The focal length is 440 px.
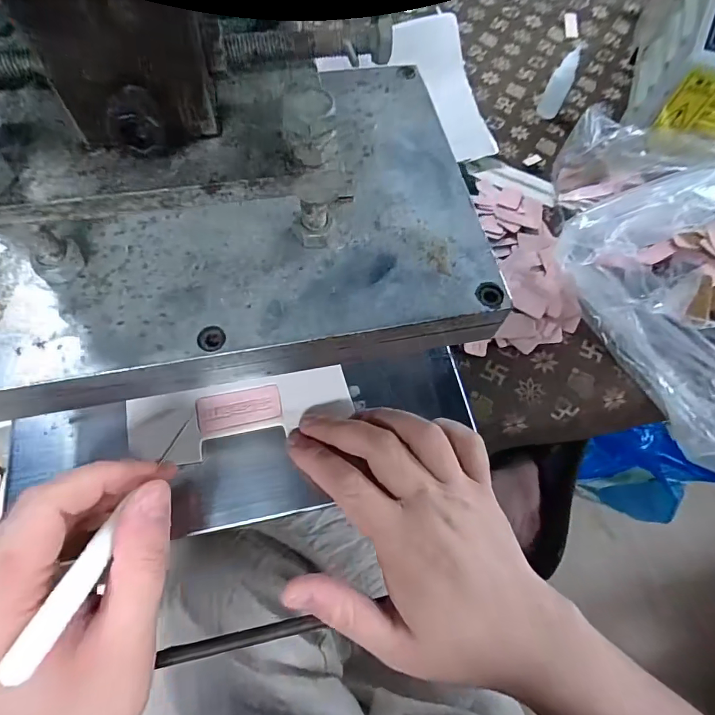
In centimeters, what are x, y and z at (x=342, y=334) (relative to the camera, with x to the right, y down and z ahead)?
(-0.7, -1.0, 19.7)

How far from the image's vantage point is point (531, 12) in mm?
560

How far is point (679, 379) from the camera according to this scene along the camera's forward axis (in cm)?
36.6

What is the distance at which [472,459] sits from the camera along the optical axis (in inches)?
9.72

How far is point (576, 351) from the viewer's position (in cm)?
38.7

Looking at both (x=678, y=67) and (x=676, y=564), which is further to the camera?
(x=676, y=564)

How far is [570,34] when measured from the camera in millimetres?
549

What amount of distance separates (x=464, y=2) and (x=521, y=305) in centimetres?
45.4

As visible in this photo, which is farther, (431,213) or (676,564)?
(676,564)

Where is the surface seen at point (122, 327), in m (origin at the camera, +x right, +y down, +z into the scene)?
(-0.103, -0.013, 0.191)

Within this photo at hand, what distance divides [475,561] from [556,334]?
0.235 metres

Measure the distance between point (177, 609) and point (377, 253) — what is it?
0.323 m

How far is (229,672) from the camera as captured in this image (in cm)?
34.9

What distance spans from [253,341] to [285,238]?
0.056m

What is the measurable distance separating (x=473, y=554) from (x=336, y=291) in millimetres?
152

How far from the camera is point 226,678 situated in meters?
0.348

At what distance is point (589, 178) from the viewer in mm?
429

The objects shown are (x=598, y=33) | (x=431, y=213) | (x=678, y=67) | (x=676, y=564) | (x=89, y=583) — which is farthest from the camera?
(x=676, y=564)

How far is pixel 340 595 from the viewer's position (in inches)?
8.57

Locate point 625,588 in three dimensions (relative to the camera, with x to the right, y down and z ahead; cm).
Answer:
(67.6, 58.3, 110.9)

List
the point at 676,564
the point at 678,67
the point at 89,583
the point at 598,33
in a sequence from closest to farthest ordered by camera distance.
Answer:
the point at 89,583
the point at 678,67
the point at 598,33
the point at 676,564

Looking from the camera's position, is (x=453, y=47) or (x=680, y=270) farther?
(x=453, y=47)
